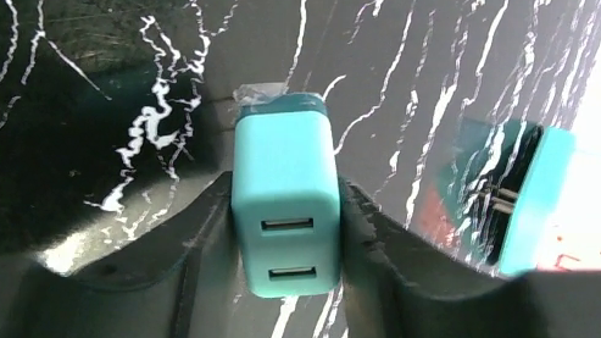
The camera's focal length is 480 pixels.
<question>How distant is the teal plug seen at (284, 183) from the gripper fingertips?
A: 5.2 centimeters
B: 3.3 centimeters
C: 8.3 centimeters</question>
<answer>B</answer>
